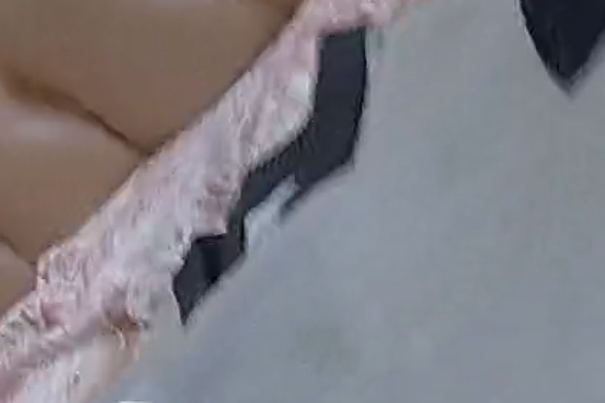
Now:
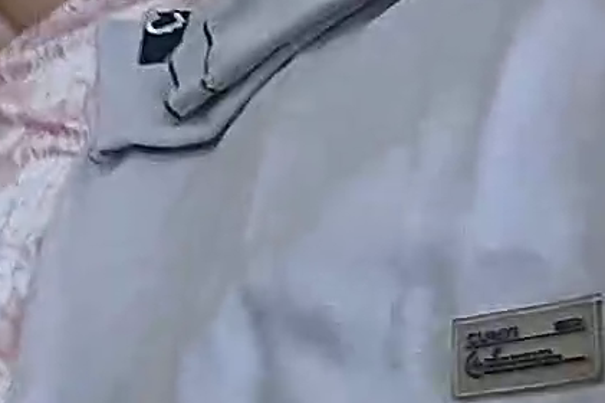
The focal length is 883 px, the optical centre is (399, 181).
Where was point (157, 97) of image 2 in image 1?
out of view
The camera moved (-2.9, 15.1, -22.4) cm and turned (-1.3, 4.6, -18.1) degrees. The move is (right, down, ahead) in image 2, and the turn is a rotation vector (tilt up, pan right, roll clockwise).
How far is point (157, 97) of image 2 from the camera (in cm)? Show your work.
In image 1: out of view, so can't triangulate
Depth ≈ 49.7 cm
